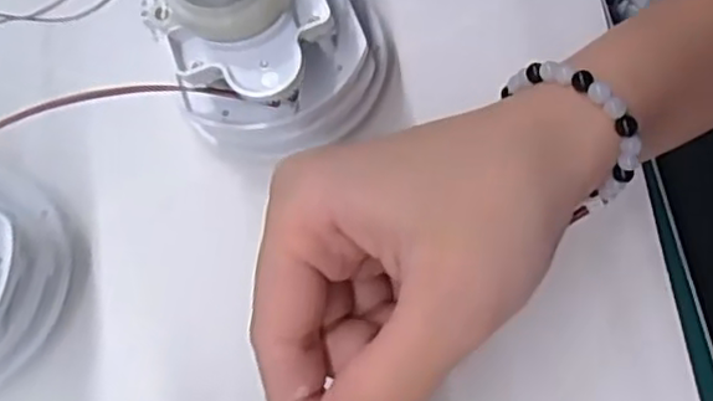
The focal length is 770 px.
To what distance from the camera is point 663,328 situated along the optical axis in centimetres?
23.5

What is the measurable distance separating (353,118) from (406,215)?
79 millimetres

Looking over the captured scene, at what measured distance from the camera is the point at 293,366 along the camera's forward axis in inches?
7.71

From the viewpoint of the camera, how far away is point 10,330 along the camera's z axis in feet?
0.80

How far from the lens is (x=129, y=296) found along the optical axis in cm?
27.1

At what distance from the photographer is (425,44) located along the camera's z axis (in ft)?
0.91

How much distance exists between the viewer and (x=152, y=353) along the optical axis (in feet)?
0.87

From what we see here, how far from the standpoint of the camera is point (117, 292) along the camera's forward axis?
0.27m

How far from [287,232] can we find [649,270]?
118 mm

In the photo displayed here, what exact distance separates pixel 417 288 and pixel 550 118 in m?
0.05

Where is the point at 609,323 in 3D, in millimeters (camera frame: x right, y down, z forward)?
(80, 39, 238)

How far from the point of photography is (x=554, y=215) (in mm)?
186

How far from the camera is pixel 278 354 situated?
0.639 ft

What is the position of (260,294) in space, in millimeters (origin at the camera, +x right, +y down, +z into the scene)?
(-20, 21, 194)

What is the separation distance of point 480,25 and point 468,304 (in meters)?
0.13

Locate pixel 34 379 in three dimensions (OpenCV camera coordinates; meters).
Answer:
(-0.092, 0.052, 0.267)
